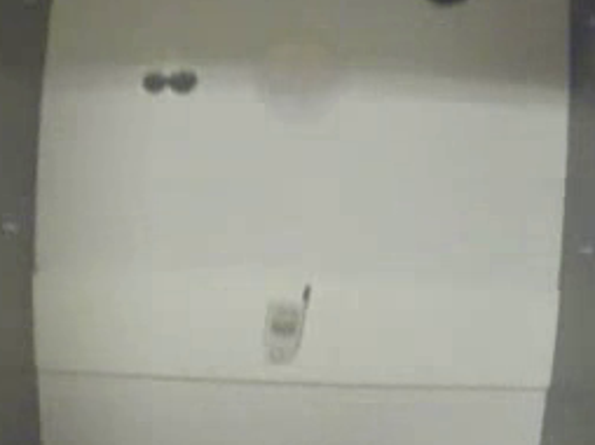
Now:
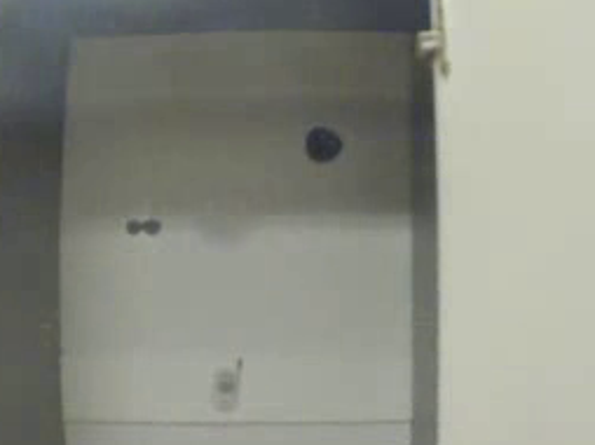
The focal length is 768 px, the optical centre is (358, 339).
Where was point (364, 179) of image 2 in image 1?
[503, 34]
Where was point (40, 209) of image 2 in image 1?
[14, 47]
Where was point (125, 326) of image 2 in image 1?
[135, 230]
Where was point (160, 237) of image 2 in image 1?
[195, 98]
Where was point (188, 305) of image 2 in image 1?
[233, 201]
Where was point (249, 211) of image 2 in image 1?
[334, 67]
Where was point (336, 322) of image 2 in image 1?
[454, 237]
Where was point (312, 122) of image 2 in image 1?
out of view
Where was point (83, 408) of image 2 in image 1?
[67, 351]
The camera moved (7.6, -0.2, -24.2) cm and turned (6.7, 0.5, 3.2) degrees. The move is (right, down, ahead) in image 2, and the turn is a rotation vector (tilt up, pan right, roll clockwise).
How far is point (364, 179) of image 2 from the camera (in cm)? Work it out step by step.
In image 1: (503, 34)
Lens distortion: too large to triangulate
Depth by eye ≈ 72.8 cm
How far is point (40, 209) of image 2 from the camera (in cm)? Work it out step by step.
In image 1: (14, 47)
Lens distortion: too large to triangulate
Depth by eye ≈ 64.5 cm
